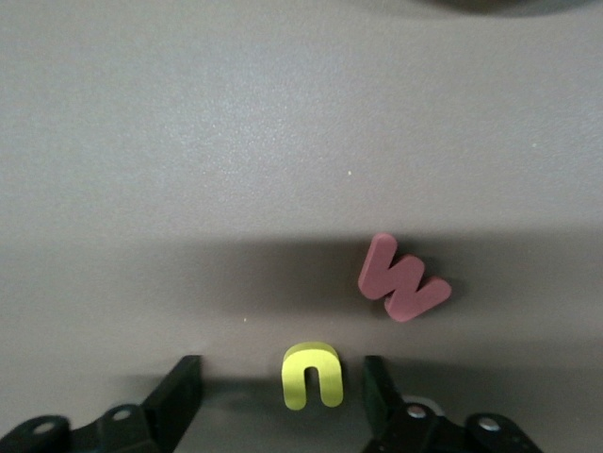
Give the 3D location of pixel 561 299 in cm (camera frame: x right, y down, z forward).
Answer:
(10.4, 2.8, 14.6)

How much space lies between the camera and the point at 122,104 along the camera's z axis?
0.455 feet

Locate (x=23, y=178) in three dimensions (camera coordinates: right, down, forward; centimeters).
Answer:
(-11.0, -2.0, 14.1)

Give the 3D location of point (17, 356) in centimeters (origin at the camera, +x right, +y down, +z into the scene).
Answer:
(-11.7, 5.1, 14.7)

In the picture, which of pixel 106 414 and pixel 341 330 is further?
pixel 341 330

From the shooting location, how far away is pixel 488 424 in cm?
10.0

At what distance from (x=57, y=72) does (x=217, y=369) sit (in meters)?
0.13

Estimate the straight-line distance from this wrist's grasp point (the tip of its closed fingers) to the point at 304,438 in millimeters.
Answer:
29

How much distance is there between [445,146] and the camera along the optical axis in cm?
14.1

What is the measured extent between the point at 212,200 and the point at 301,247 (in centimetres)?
3.9

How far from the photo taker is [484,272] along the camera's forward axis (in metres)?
0.14

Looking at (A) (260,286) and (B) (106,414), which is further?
(A) (260,286)

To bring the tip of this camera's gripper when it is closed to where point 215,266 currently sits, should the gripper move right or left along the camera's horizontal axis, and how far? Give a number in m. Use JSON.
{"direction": "left", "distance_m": 0.025}

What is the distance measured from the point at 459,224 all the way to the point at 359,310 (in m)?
0.05

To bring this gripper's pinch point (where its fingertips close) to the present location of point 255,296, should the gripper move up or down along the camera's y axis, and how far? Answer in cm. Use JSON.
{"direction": "up", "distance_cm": 3.6}

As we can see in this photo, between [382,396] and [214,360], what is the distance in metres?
0.07

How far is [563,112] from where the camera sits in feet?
0.46

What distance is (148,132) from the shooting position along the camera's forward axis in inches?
5.51

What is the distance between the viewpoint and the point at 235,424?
0.493ft

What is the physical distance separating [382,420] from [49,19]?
0.608 ft

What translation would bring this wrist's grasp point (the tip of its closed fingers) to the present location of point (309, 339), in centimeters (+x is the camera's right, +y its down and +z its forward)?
(1.2, -1.8, -1.7)

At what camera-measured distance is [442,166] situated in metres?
0.14

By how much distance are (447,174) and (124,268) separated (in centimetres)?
13.2

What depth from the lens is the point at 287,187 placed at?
0.14m
